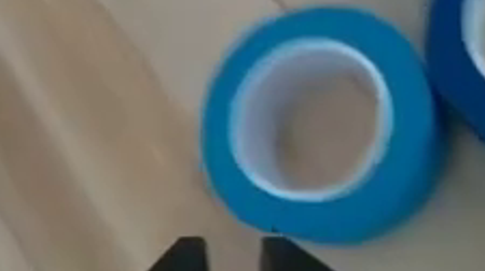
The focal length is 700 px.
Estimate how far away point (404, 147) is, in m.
0.16
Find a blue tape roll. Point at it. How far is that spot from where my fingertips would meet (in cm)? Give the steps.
Where the fingertips would meet: at (237, 266), depth ≈ 11.0 cm
Blue tape roll: at (324, 41), depth ≈ 18.0 cm
Forward = object depth - fingertip depth = 18.0 - 11.0 = 7.0 cm
Right of the fingertips ≈ 2.9 cm
Down from the fingertips ≈ -4.6 cm
Total distance = √(forward² + right² + down²) = √(7.0² + 2.9² + (-4.6)²) = 8.9 cm
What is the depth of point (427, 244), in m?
0.18
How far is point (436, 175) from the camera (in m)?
0.18
